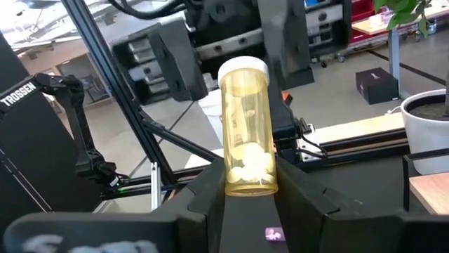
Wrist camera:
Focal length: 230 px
What would a ruler say the yellow bottle is, lengthwise? Tell me briefly.
0.067 m, roughly.
Edge to edge, how wide is the yellow bottle? Tell me briefly.
roughly 0.022 m
Can you tell how far the yellow bottle is from the camera? Tell me briefly.
The camera is 0.101 m from the yellow bottle.
